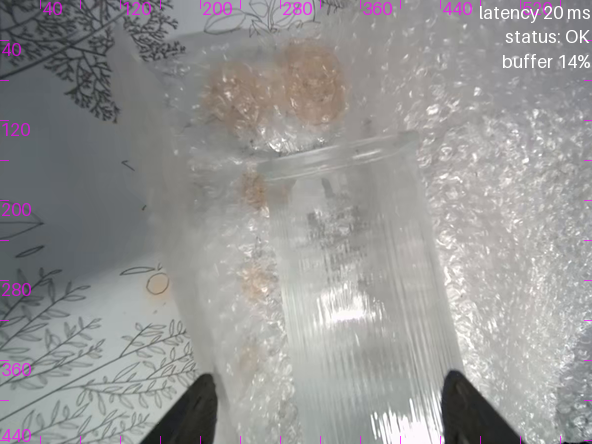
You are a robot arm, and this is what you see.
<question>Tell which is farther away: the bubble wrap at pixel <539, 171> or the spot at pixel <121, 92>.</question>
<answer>The bubble wrap at pixel <539, 171> is more distant.</answer>
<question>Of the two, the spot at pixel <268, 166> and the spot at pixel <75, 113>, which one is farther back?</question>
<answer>The spot at pixel <268, 166> is further.</answer>
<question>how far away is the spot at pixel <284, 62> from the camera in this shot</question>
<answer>It's about 15.7 cm away.</answer>
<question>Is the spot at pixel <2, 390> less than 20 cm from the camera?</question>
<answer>Yes</answer>
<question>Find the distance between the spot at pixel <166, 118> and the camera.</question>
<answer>The camera is 13.7 cm from the spot at pixel <166, 118>.</answer>
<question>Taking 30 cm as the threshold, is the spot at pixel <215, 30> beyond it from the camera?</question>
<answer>No</answer>
